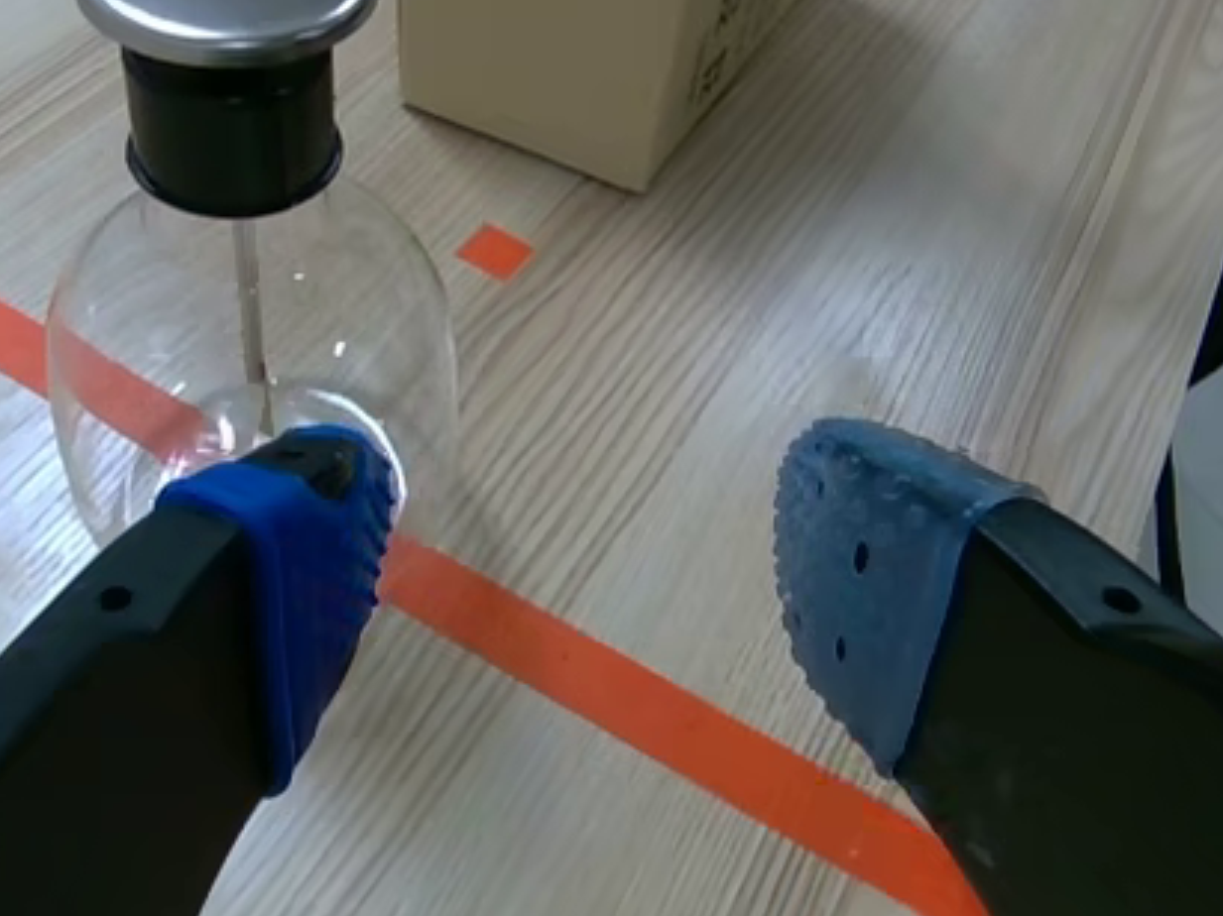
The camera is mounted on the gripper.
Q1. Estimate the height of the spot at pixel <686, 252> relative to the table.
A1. 0.0 cm

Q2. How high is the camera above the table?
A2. 26.0 cm

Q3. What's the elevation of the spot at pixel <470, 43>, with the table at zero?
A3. 3.1 cm

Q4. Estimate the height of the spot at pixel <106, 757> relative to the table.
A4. 17.2 cm

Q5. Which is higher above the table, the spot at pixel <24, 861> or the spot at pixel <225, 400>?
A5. the spot at pixel <24, 861>

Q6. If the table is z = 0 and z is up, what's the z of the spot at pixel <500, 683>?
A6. 0.0 cm

